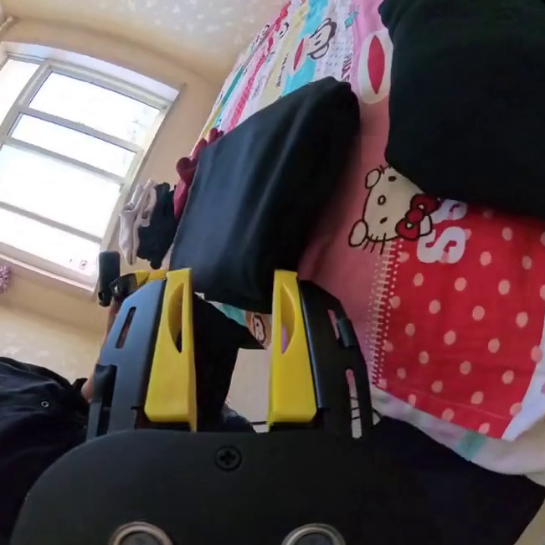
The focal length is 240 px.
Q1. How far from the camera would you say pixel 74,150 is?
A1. 1.546 m

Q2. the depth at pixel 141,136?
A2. 1.892 m

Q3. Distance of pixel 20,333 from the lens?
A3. 1.012 m

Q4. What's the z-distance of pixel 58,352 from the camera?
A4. 1.102 m

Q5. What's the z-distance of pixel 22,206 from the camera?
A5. 1.327 m

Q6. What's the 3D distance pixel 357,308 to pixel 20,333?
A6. 2.059 m

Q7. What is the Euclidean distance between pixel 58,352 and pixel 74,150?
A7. 1.856 m

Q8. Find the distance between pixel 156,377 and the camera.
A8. 0.062 m

